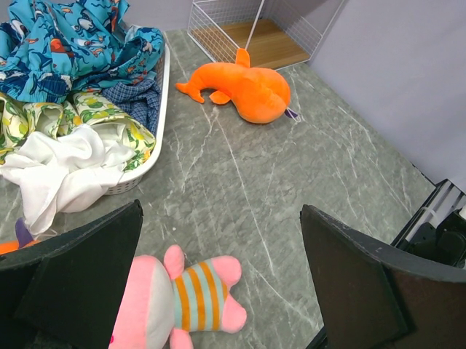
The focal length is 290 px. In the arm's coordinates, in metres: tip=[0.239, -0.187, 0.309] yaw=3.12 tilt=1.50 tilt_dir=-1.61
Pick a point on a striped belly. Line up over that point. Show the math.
Striped belly: pixel (199, 291)
Where the gripper would land: (171, 299)
Offset right in the image ~ 0.034 m
Offset up in the image ~ 0.014 m
Image right, in the arm's axes = (cos(yaw), sin(yaw)) = (cos(3.12), sin(3.12)) = (-1.000, 0.022)
Image up, in the arm's axes = (-sin(yaw), cos(yaw)) = (-0.022, -1.000)
Move = offset right * image right + offset up * image up = 0.034 * (-1.000, 0.022) + 0.014 * (-0.022, -1.000) = (-0.034, -0.013) m
Target = tip + move = (0.239, -0.187) + (-0.034, -0.013) = (0.205, -0.200) m
Length of the move = sqrt((-0.034)**2 + (-0.013)**2) = 0.036 m
Lined up already (within 0.02 m)? 0.036 >= 0.02, so no
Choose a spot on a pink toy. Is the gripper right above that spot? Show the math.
Pink toy: pixel (170, 301)
Where the gripper would land: (171, 299)
Offset right in the image ~ 0.001 m
Offset up in the image ~ -0.001 m
Image right, in the arm's axes = (cos(yaw), sin(yaw)) = (cos(3.12), sin(3.12)) = (-1.000, 0.022)
Image up, in the arm's axes = (-sin(yaw), cos(yaw)) = (-0.022, -1.000)
Move = offset right * image right + offset up * image up = 0.001 * (-1.000, 0.022) + (-0.001) * (-0.022, -1.000) = (-0.001, 0.001) m
Target = tip + move = (0.239, -0.187) + (-0.001, 0.001) = (0.238, -0.186) m
Length of the move = sqrt((-0.001)**2 + 0.001**2) = 0.001 m
Lined up (within 0.02 m)? 0.001 < 0.02, so yes
